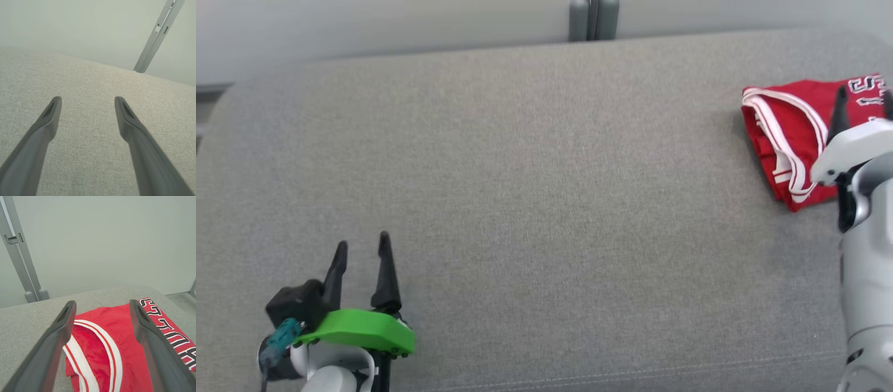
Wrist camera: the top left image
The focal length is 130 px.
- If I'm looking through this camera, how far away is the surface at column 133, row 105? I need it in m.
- about 0.303 m
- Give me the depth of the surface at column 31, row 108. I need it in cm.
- about 22.3 cm
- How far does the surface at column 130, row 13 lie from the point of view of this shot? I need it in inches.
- about 23.8 in
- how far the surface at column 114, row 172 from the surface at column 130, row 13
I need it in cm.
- about 65.5 cm
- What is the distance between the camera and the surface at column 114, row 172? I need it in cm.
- about 19.0 cm
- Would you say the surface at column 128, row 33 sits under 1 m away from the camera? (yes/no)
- yes
